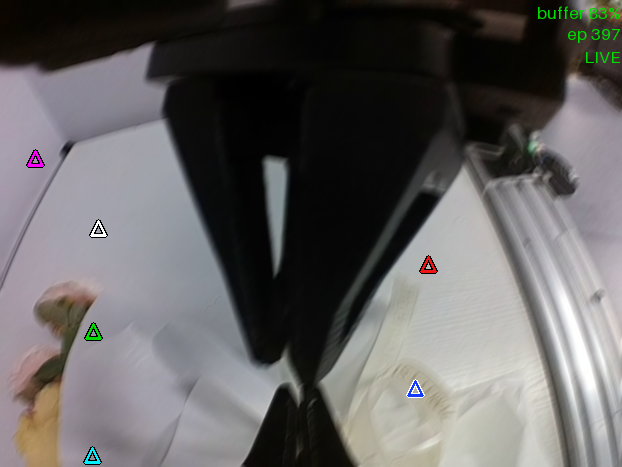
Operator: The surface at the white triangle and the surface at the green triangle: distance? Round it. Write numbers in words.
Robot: Twenty-seven centimetres.
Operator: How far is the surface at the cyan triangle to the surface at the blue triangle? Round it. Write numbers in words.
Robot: Twenty-two centimetres.
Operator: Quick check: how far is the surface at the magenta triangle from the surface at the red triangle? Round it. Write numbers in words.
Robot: Seventy-one centimetres.
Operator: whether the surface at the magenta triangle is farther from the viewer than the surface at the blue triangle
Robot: Yes.
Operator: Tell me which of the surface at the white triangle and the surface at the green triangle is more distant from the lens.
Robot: The surface at the white triangle.
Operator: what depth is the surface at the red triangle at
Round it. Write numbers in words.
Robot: Thirty-two centimetres.
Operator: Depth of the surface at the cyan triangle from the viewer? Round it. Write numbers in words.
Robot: Thirteen centimetres.
